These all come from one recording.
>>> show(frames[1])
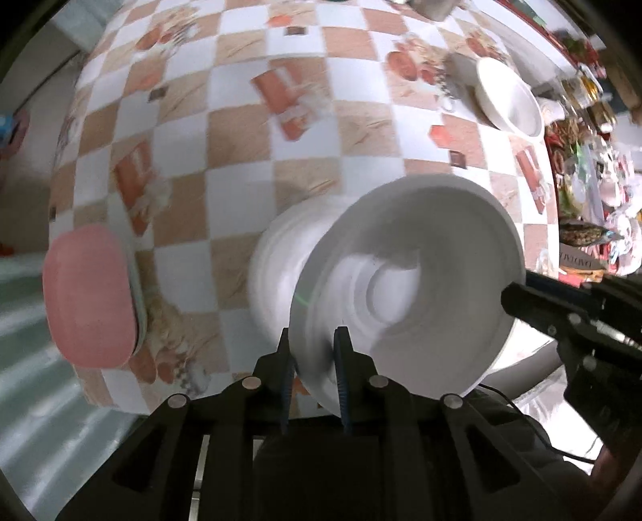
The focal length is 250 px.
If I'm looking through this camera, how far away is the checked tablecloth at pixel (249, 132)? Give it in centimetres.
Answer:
~19.0 centimeters
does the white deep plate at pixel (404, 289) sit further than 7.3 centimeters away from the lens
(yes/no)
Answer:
Yes
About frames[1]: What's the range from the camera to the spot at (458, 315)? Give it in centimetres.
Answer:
~14.9 centimeters
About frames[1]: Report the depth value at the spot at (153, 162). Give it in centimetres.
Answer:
~18.2 centimeters
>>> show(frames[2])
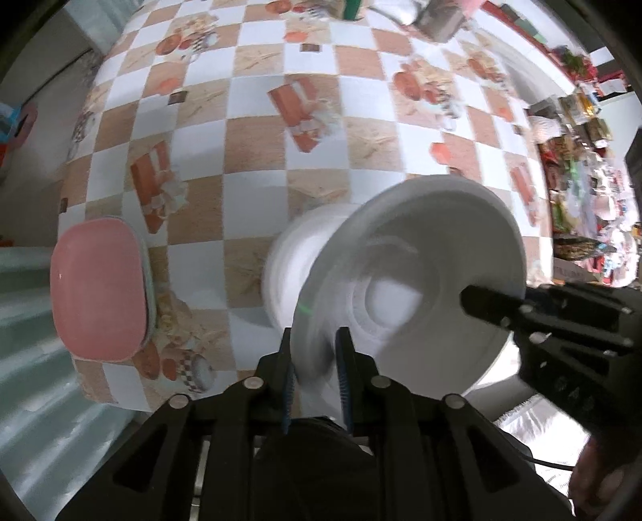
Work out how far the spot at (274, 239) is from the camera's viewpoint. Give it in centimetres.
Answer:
~21.8 centimeters
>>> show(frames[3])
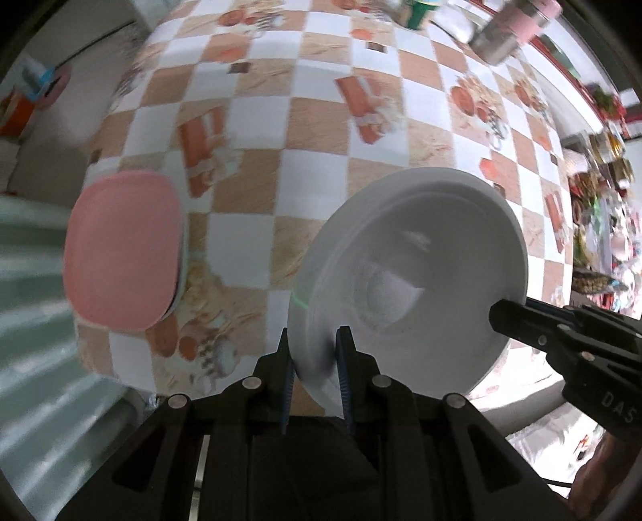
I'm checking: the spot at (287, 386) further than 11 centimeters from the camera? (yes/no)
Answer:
No
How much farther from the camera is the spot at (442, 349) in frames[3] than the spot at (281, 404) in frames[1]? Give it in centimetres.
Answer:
6.5 centimeters
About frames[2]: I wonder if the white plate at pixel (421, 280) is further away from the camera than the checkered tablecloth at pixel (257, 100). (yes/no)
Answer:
No
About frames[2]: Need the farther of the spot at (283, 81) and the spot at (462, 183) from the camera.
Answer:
The spot at (283, 81)
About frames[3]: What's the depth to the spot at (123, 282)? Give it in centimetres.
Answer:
~17.0 centimeters
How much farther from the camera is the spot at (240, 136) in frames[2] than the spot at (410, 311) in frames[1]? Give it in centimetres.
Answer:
4.9 centimeters
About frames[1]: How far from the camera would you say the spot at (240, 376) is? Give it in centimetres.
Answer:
~21.5 centimeters
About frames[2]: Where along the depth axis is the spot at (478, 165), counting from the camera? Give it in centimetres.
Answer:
~24.2 centimeters
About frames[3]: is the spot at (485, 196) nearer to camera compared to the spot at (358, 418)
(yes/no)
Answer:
No
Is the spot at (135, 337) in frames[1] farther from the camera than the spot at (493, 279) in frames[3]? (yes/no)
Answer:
Yes
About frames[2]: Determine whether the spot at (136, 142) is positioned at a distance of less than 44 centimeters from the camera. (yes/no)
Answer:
Yes
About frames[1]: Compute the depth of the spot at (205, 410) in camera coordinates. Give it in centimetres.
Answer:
~6.6 centimeters
